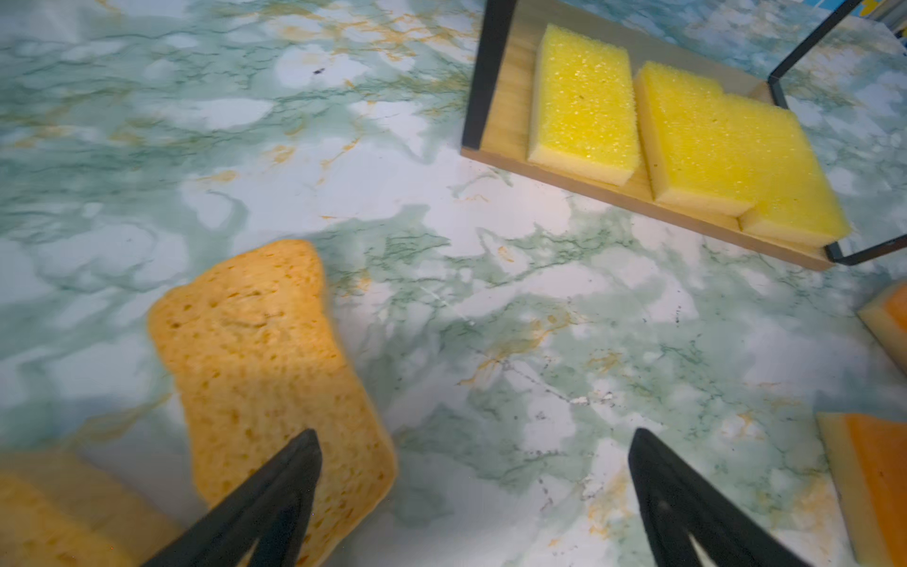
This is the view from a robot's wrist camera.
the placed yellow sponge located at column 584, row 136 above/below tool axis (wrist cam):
up by 64 millimeters
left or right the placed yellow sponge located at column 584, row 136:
right
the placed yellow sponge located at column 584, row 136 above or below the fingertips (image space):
above
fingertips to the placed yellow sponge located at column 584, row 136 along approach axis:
152 millimeters
